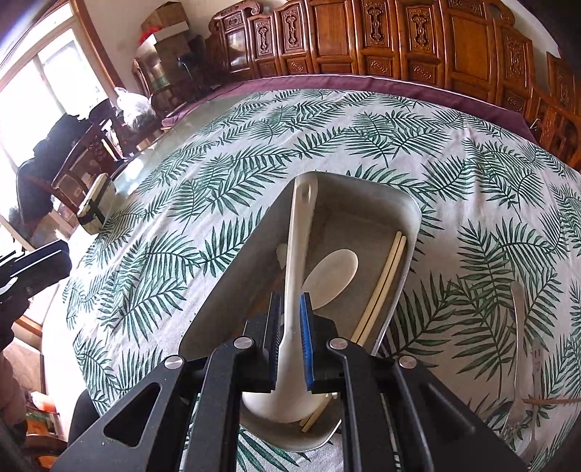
Q: What is the depth value of the spot at pixel <455, 113>, in centimetres?
A: approx. 30.9 cm
Q: What is the depth value of the spot at pixel <332, 156>, in centimetres?
A: approx. 29.7 cm
Q: What is the depth value of the spot at pixel <396, 372>, in centimetres?
A: approx. 6.2 cm
Q: What is the depth value of the spot at pixel <247, 116>, in centimetres?
A: approx. 46.9 cm
Q: What is the depth value of the spot at pixel <273, 175>, in centimetres?
A: approx. 29.9 cm
Q: What is the depth value of the spot at pixel <292, 364>, in centimetres?
A: approx. 11.1 cm
Q: distance the spot at pixel <396, 372> and the spot at pixel <247, 116>
[centimetres]
A: approx. 55.8 cm
